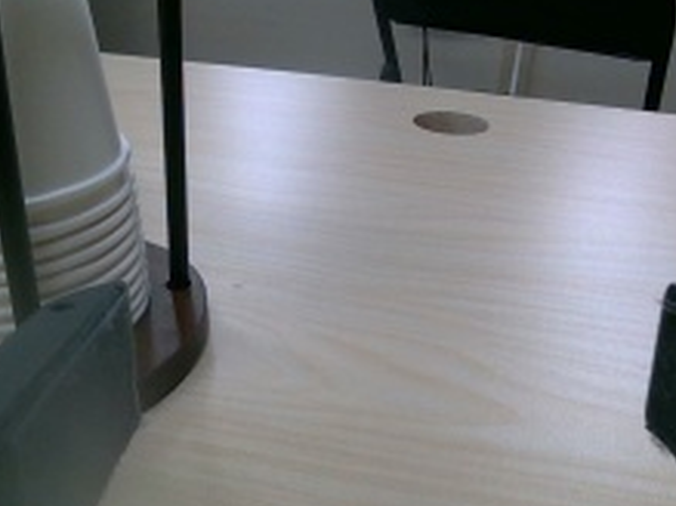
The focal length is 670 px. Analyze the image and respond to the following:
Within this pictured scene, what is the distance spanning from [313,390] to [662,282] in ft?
0.506

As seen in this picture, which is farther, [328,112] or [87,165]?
[328,112]

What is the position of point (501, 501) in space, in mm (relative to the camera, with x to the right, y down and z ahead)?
(41, 63, 167)

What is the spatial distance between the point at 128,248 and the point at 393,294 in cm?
10.1

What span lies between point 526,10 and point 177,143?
84.3 centimetres

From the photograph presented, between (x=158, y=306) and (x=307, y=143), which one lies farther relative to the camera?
(x=307, y=143)

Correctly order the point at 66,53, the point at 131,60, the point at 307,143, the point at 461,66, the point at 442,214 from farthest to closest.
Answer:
1. the point at 461,66
2. the point at 131,60
3. the point at 307,143
4. the point at 442,214
5. the point at 66,53

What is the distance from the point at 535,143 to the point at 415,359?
0.236 m

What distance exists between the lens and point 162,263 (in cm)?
24.3

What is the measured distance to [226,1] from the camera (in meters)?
1.559

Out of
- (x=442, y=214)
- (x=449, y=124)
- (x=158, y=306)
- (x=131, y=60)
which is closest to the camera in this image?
(x=158, y=306)

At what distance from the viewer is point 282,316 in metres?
0.237

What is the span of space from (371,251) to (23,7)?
163 millimetres

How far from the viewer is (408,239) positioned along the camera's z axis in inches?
11.48

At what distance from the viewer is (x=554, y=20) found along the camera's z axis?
921 mm

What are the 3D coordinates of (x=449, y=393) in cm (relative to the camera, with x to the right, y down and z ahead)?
(3.4, 4.3, 20.3)

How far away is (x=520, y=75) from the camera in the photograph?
1502mm

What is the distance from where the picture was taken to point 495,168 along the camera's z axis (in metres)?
0.372

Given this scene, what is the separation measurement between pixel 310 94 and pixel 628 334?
31.4cm

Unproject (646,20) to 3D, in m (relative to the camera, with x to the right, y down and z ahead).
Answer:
(0.387, -0.292, 0.852)

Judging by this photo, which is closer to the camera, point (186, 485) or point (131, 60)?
point (186, 485)

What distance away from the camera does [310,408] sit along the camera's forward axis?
19.5 centimetres

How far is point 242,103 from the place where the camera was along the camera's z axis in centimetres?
46.0
